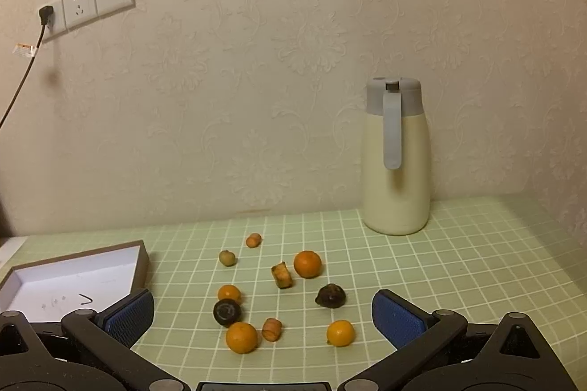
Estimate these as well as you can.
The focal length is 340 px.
Between the cream thermos jug at (396, 178) and the smoother orange at (240, 339), which is wider in real life?
a) the smoother orange
b) the cream thermos jug
b) the cream thermos jug
Compared to the cream thermos jug at (396, 178), which way vertically is the smoother orange at (240, 339) in the image, down or up?
a) up
b) down
b) down
When the smoother orange at (240, 339) is moved to the cream thermos jug at (396, 178), does it go right or left in the photo?
a) right
b) left
a) right
